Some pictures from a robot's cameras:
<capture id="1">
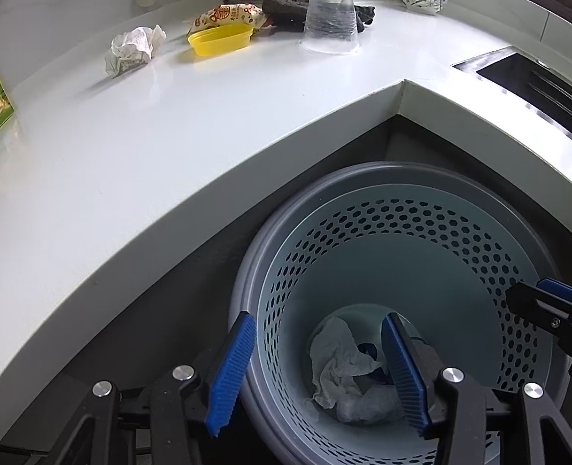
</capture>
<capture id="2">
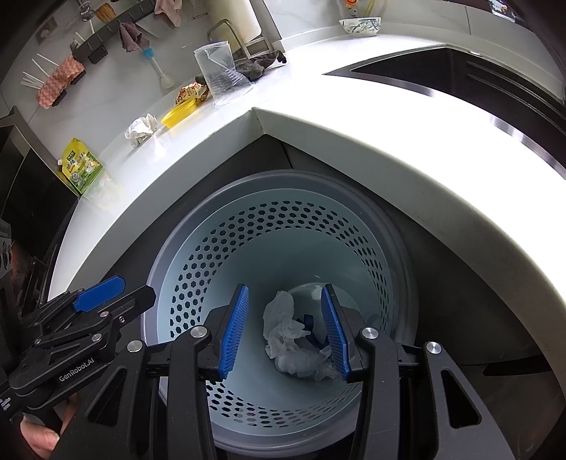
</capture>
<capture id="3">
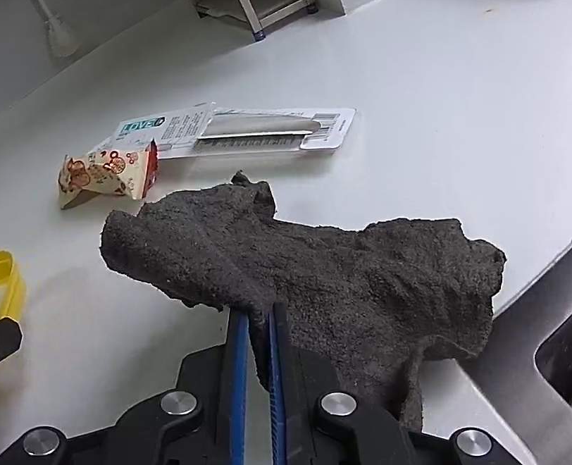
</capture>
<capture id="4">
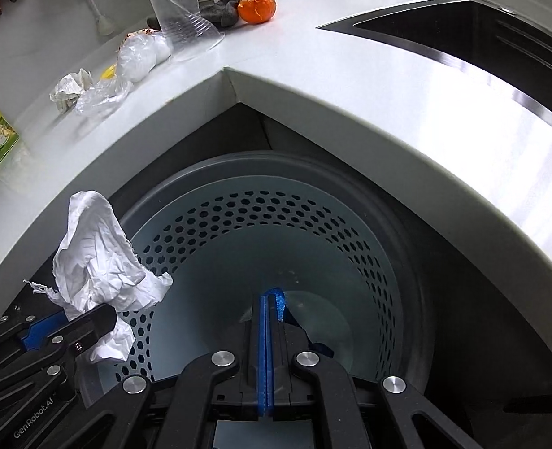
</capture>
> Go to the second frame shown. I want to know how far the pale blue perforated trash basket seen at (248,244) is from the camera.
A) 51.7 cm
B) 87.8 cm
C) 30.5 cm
C
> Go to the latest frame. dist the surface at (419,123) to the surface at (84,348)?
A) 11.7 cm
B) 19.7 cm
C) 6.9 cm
B
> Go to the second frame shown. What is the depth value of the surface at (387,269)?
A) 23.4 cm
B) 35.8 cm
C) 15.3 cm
C
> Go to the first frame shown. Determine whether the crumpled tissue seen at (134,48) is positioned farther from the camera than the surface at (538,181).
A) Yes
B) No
A
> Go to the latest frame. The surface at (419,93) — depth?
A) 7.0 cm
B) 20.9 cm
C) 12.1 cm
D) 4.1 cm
C
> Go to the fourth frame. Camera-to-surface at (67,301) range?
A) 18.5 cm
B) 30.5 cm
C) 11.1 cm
C
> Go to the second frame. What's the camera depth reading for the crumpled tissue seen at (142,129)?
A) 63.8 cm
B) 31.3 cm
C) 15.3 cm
B
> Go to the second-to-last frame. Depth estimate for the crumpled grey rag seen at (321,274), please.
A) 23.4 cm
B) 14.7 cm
B
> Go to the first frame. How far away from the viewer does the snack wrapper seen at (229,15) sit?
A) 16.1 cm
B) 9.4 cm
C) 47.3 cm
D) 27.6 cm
D
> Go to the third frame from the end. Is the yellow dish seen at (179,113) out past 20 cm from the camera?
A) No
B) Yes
B
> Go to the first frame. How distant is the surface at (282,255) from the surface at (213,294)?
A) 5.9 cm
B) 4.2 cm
A
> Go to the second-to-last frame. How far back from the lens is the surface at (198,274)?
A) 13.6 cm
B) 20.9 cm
A
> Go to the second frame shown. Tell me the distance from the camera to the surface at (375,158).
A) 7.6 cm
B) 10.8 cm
B
